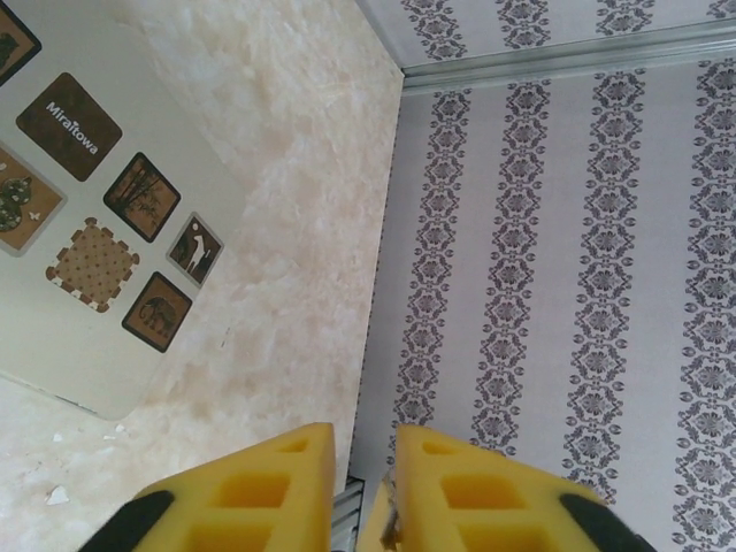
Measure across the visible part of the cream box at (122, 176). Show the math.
True size ≈ 21.7 cm
Edge pixels: (122, 28), (122, 416)
Size in pixels = 416 - 28 = 388 px
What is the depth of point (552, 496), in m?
0.063
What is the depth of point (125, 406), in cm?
26.3
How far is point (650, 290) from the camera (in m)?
0.634
